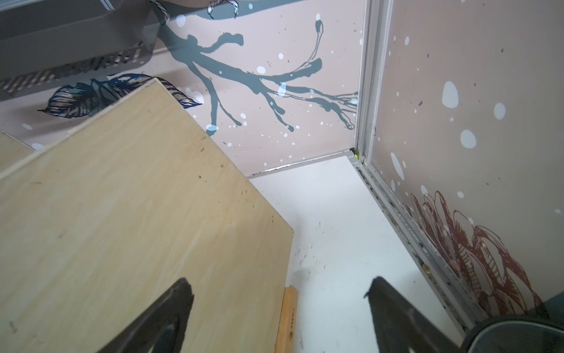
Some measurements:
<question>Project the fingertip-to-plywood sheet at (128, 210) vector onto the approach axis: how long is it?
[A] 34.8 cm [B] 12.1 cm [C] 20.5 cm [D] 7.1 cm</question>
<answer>[D] 7.1 cm</answer>
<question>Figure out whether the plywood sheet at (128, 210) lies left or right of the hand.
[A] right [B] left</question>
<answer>[B] left</answer>
